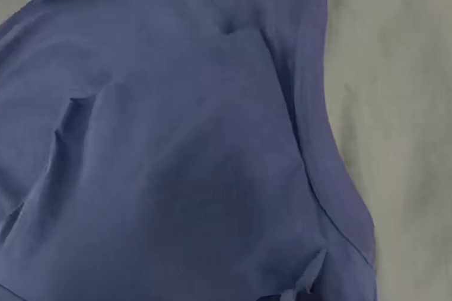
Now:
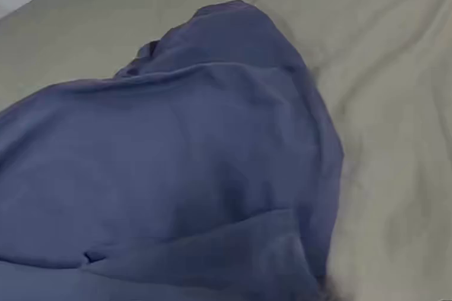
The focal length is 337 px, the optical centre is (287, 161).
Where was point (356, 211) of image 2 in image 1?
[347, 24]
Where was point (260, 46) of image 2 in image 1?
out of view
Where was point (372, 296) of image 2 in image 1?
[374, 88]
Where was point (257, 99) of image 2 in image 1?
out of view
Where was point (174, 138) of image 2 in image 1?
out of view
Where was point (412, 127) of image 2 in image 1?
out of view
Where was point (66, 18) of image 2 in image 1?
out of view
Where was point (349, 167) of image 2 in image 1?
out of view
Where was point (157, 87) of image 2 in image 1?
out of view
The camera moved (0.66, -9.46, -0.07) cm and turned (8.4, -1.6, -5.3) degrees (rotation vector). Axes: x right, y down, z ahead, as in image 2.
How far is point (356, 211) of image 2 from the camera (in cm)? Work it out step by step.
Same point in image 1: (347, 24)
Lens distortion: too large to triangulate
Depth ~ 23.5 cm
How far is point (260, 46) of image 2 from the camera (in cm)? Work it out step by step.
Same point in image 1: out of view, so can't triangulate
Depth ~ 33.6 cm
